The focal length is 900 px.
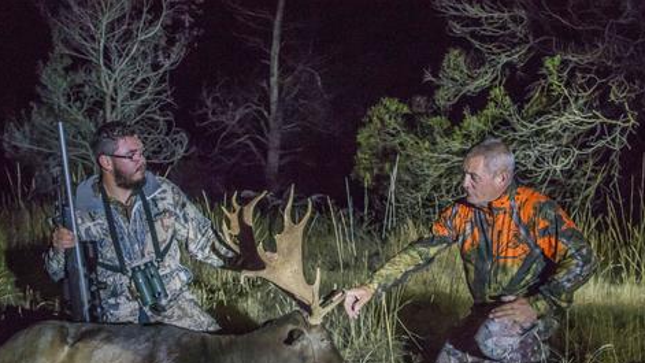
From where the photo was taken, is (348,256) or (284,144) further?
(284,144)

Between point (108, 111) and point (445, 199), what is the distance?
9134mm

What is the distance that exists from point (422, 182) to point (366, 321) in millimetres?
4541

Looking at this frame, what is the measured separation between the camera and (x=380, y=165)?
476 inches

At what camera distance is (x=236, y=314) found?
6.81m

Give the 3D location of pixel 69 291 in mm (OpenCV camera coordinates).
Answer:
(-1563, 677, 5646)

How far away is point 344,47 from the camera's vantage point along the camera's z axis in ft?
75.5

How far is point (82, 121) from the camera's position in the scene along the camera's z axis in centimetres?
1802

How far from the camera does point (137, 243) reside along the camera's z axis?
19.8ft

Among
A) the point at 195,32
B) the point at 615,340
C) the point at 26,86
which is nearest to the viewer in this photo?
the point at 615,340

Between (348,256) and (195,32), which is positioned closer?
(348,256)

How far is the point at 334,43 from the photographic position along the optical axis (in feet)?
76.7

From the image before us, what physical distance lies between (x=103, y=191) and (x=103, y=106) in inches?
531

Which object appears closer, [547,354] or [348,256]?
[547,354]

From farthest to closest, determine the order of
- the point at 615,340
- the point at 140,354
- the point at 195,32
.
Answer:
the point at 195,32, the point at 615,340, the point at 140,354

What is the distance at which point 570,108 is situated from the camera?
10.1m

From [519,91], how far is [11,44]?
23927 millimetres

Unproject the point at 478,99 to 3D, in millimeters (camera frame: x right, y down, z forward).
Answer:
(2087, -1099, 11930)

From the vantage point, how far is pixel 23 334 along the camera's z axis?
5075mm

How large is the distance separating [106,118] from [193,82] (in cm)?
946

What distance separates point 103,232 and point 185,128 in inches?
794

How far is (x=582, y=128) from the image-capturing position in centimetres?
1009

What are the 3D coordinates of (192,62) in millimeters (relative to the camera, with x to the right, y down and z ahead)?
(-3804, -3492, 26597)
